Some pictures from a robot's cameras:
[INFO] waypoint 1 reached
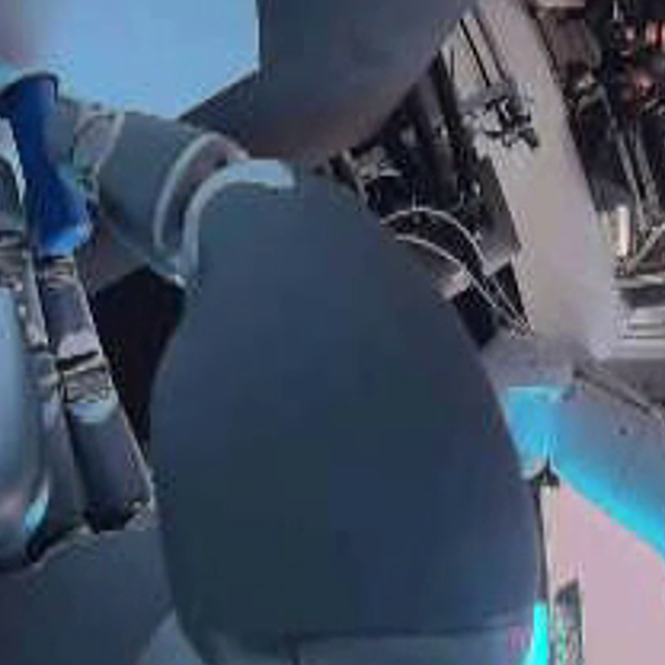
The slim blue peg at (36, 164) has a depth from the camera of nine centimetres.
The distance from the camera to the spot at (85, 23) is ten centimetres.
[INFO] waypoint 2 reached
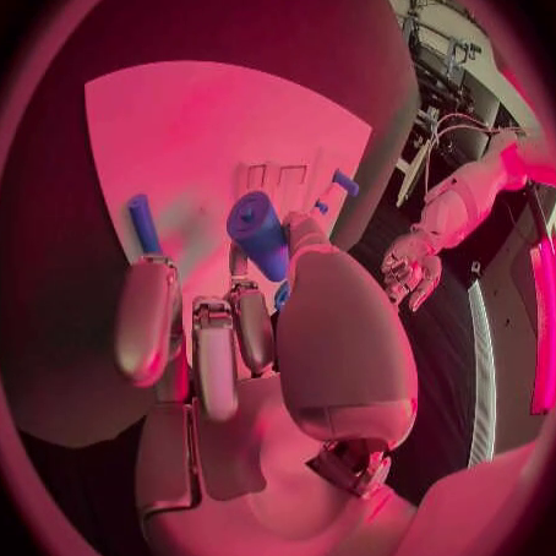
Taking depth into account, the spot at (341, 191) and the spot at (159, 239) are thirty-one centimetres apart.
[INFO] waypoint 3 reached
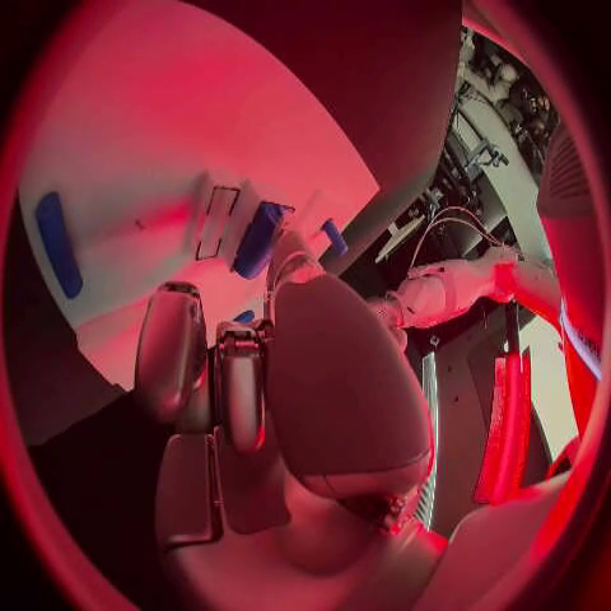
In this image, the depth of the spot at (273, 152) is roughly ten centimetres.
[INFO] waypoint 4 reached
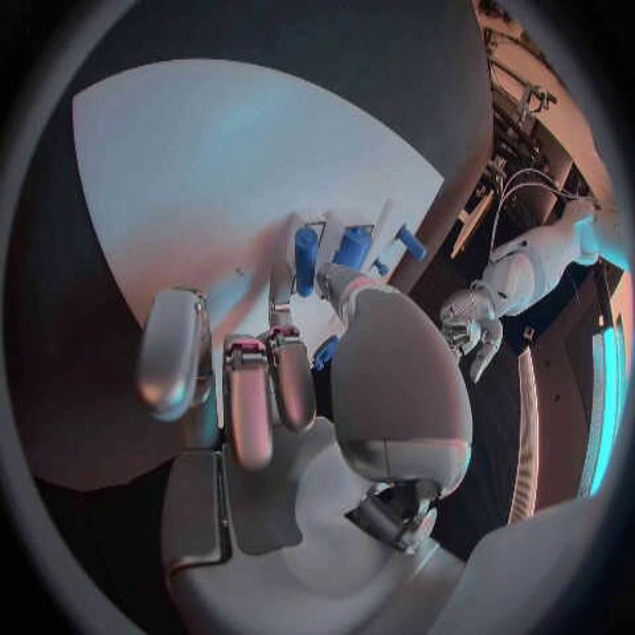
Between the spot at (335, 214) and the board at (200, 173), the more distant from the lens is the spot at (335, 214).
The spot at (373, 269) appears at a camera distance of twenty-five centimetres.
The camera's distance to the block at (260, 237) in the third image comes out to thirteen centimetres.
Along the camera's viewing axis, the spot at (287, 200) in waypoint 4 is ten centimetres out.
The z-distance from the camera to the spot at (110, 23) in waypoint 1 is eleven centimetres.
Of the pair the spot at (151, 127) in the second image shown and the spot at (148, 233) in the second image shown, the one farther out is the spot at (148, 233) in the second image shown.
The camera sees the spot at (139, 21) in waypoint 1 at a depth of eleven centimetres.
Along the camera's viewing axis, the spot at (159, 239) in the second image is twelve centimetres out.
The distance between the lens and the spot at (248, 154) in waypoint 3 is nine centimetres.
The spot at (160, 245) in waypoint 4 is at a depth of seven centimetres.
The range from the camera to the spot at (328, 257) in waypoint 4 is fourteen centimetres.
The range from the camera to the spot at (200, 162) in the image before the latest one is eight centimetres.
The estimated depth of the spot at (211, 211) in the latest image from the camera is eight centimetres.
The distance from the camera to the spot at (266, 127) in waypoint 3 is eight centimetres.
